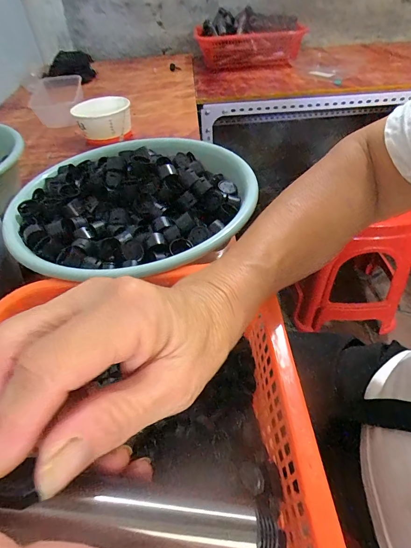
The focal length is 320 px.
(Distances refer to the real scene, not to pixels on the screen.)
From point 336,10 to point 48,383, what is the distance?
5.032ft

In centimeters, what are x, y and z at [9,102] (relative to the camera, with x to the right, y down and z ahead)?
(-62.3, -54.6, 102.8)

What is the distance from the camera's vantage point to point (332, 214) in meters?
0.259

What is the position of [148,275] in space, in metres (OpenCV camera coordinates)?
(-0.052, 0.002, 0.299)

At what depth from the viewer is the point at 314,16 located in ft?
3.748

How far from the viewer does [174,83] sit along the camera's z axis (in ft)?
3.421

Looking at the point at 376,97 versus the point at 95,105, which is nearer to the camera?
the point at 95,105

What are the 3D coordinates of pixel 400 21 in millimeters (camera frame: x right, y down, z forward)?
(691, -892, 1143)

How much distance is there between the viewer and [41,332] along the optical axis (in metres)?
0.131

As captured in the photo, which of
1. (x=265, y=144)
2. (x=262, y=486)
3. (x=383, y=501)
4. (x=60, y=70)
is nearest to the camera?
(x=262, y=486)

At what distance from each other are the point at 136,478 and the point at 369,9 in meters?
1.515

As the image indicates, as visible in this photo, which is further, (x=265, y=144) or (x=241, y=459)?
(x=265, y=144)

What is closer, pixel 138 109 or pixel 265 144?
pixel 138 109

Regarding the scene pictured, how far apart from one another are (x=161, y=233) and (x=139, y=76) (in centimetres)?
100.2

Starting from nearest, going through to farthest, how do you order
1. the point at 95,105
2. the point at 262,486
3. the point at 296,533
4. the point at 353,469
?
the point at 296,533 < the point at 262,486 < the point at 353,469 < the point at 95,105

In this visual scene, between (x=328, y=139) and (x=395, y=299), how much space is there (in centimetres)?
84.4

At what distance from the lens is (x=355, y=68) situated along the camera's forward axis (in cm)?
99.4

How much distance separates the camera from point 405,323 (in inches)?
44.92

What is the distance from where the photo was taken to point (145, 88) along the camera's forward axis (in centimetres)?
103.8

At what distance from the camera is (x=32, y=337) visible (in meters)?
0.128

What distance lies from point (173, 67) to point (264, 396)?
3.982 ft

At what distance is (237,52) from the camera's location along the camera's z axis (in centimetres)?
105.5

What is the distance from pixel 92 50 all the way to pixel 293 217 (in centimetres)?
143.9
